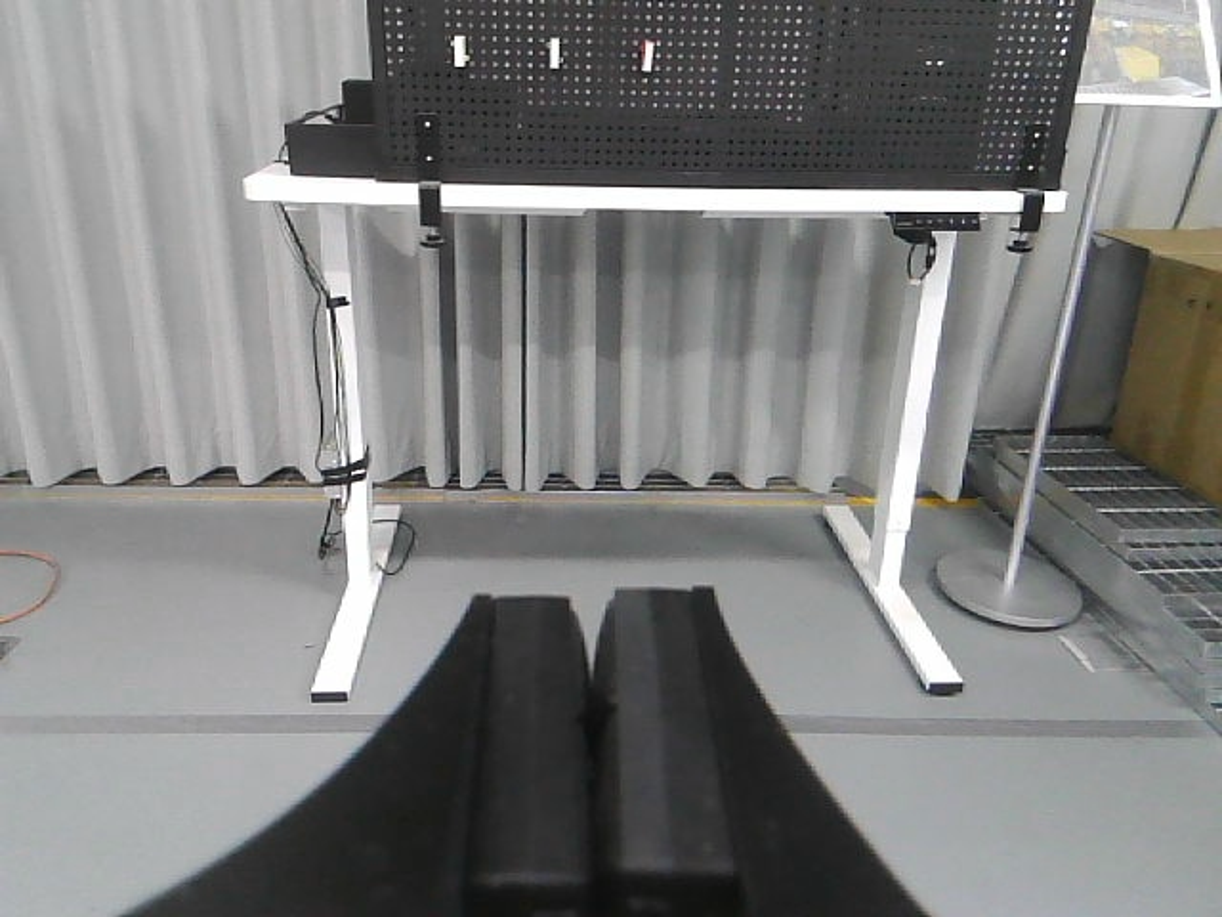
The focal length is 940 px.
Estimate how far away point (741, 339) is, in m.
2.211
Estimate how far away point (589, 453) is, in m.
2.252
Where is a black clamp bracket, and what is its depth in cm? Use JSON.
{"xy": [426, 123], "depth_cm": 130.1}
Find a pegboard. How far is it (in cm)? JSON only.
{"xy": [766, 94], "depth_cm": 131.9}
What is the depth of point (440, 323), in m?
2.112
